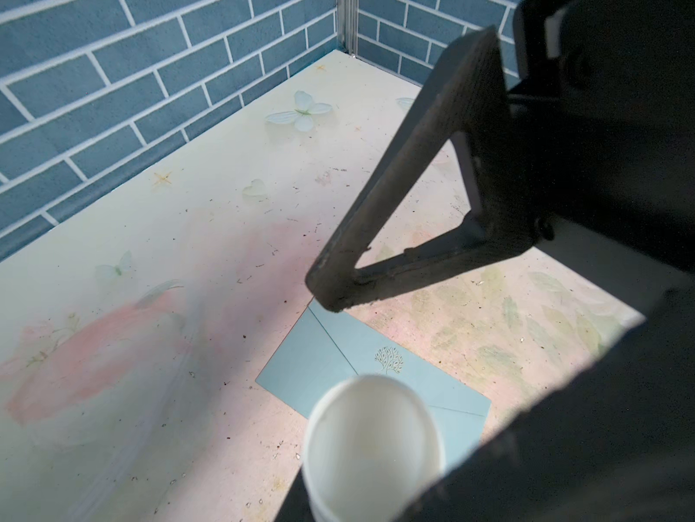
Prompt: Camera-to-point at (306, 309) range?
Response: 345 mm

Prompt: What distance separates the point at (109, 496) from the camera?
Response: 251 mm

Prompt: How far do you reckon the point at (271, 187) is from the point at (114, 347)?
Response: 266 mm

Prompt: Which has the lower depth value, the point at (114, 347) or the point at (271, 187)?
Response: the point at (114, 347)

